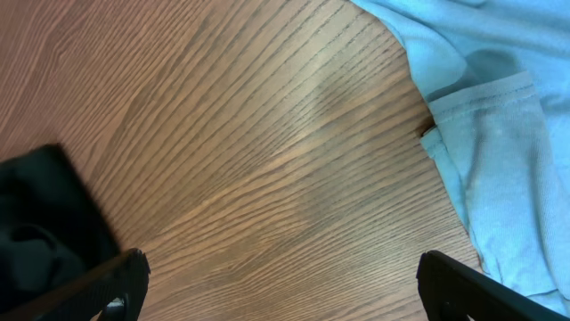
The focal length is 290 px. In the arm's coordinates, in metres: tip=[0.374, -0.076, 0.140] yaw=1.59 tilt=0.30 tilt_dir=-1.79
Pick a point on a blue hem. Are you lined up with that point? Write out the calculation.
Blue hem: at (485, 96)
Spot straight below the gripper: (337, 140)
Gap right in the image ≈ 0.088 m
Gap up in the image ≈ 0.042 m
Image right, in the arm's axes = (cos(yaw), sin(yaw)) = (cos(1.59), sin(1.59)) = (-0.019, 1.000)
Image up, in the arm's axes = (-sin(yaw), cos(yaw)) = (-1.000, -0.019)
Move = gap right × image right + gap up × image up = 0.088 × (-0.019, 1.000) + 0.042 × (-1.000, -0.019) = (-0.044, 0.087) m
New position = tip + move = (0.374, -0.076) + (-0.044, 0.087) = (0.330, 0.011) m
Distance to move = √((-0.044)² + 0.087²) = 0.097 m
Lined up (within 0.02 m)? 0.097 ≥ 0.02, so no
